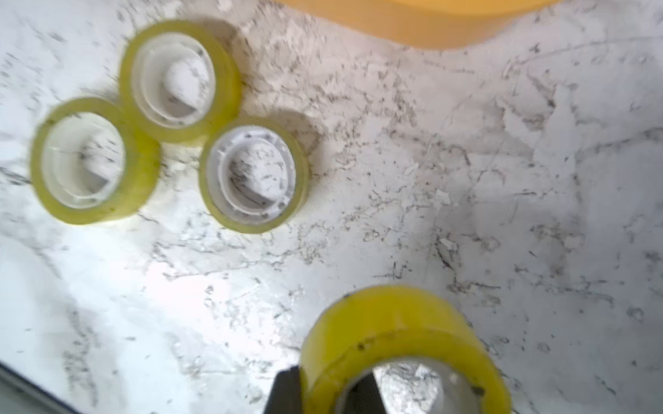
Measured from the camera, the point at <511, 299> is 16 centimetres away.
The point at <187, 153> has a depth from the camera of 17 centimetres.
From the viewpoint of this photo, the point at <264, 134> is 16 centimetres away.
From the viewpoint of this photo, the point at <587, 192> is 16 centimetres away.
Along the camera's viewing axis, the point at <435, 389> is 17 centimetres out.
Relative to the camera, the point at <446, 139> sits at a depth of 16 centimetres.
